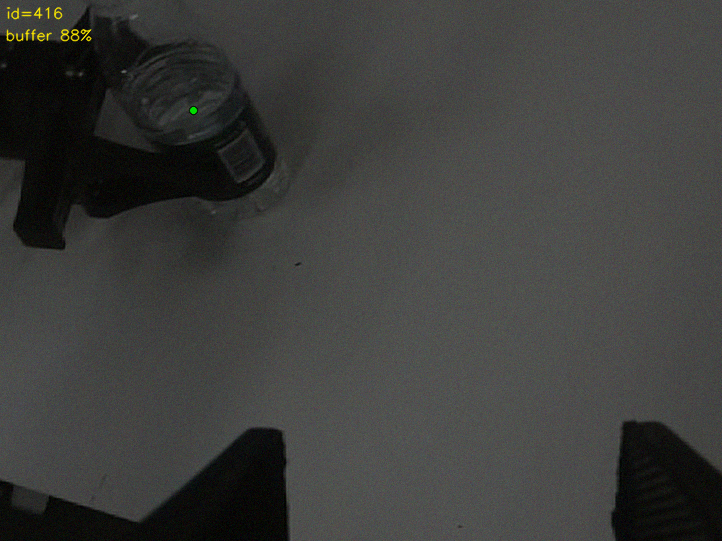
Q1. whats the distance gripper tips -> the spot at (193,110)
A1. 12.6 inches

